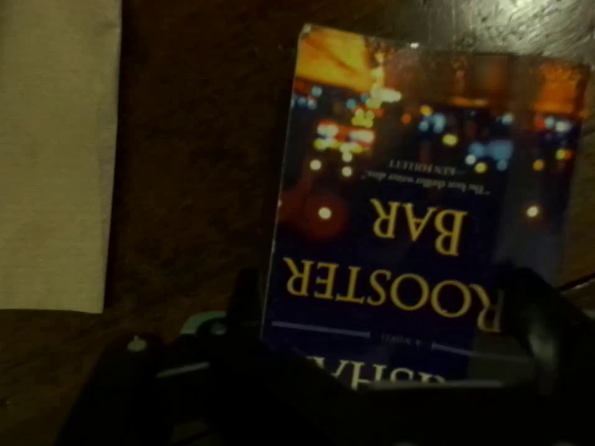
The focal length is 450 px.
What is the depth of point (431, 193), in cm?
15.9
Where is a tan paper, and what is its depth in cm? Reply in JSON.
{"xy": [21, 54], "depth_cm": 20.0}
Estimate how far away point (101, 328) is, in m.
0.210
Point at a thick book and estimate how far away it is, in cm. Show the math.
Pixel: (431, 149)
Edge pixels: (278, 198), (562, 238)
Apparent size = sqrt((562 - 278)^2 + (238 - 198)^2) = 287 px
Actual size: about 10.0 cm
Distance from the camera = focal length * actual size / apparent size = 450 * 10.0 / 287 = 15.7 cm
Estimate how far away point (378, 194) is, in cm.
16.0
